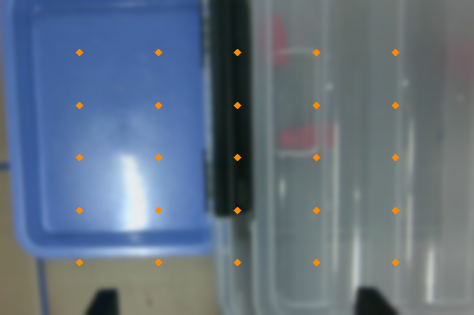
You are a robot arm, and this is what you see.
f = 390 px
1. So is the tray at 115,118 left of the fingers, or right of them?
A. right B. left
B. left
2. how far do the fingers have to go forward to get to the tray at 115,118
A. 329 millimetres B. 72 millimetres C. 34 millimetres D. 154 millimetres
A. 329 millimetres
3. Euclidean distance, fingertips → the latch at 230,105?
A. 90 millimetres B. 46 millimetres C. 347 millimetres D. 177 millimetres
D. 177 millimetres
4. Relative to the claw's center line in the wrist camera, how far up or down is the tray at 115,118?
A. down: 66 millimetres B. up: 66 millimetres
B. up: 66 millimetres
